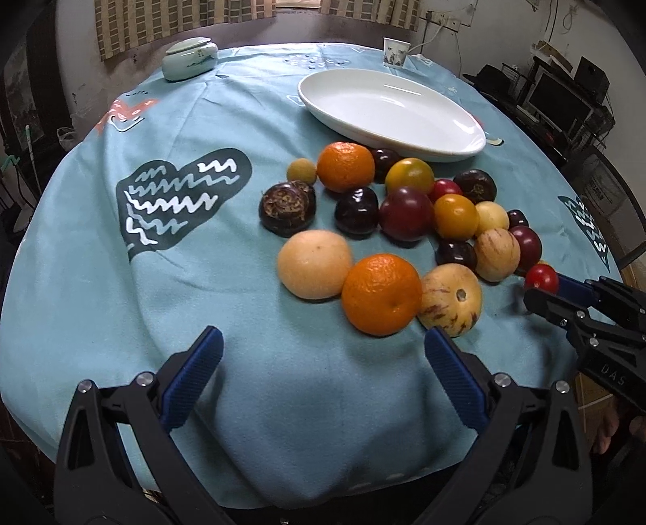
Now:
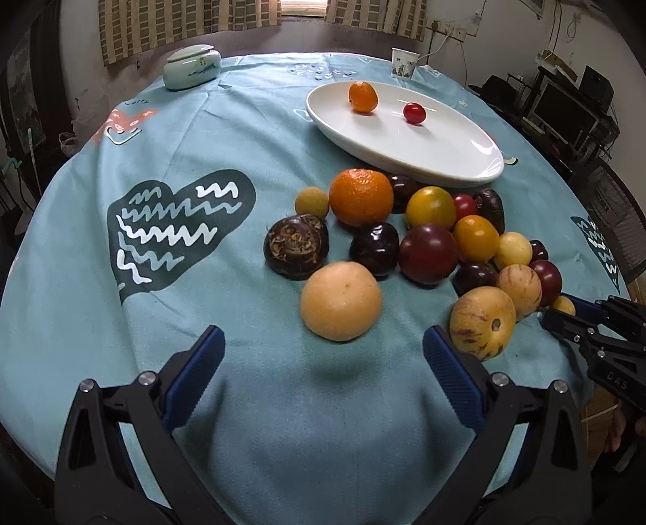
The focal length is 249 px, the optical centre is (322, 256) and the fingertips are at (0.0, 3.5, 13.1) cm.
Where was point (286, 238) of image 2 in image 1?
[278, 199]
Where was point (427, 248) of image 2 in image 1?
[404, 207]
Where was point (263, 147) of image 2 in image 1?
[259, 129]
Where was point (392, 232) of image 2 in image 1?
[372, 195]
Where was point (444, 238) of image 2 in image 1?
[420, 199]
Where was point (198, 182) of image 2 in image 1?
[199, 160]
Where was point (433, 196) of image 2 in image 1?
[412, 165]
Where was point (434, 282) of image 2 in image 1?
[412, 240]
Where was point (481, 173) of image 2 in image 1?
[462, 149]
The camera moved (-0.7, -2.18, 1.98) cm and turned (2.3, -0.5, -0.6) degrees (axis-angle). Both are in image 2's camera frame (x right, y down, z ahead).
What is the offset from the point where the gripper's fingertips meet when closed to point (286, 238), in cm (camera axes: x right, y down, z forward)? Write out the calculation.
In image 1: (278, 199)
Lens distortion: small
Corrected for the turn = (278, 199) rotated by (-2.3, 0.5, 0.6) degrees = (281, 209)
Parallax in y = 209 − 238 = -29 px
Pixels from centre = 209 − 256 = -47 px
Depth = (focal length × move down − pixels from centre × move ahead) ÷ parallax = (249 × (-2.18) − (-47) × 1.98) ÷ (-29) = (-542.82 − (-93.06)) ÷ (-29) = -449.76 ÷ (-29) = 15.5 cm
Right of the camera = (x − centre x) × depth ÷ focal length = (286 − 322) × 15.5 ÷ 249 = -2.2 cm
Down from the camera = (y − centre y) × depth ÷ focal length = (238 − 256) × 15.5 ÷ 249 = -1.1 cm
Offset = (right, down, depth) − fingertips = (-2.2, -1.1, 15.5) − (0.0, 3.5, 13.1) = (-2.2, -4.6, 2.4) cm
Between the fingers? no
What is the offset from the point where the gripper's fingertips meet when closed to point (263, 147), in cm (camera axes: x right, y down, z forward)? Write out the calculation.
In image 1: (259, 129)
Lens distortion: too large to triangulate
Estimated depth ≈ 23.9 cm
Right of the camera ≈ -6.3 cm
Down from the camera ≈ -11.5 cm
Offset = (right, down, depth) − fingertips = (-6.3, -11.5, 23.9) − (0.0, 3.5, 13.1) = (-6.3, -15.0, 10.8) cm
Between the fingers? no
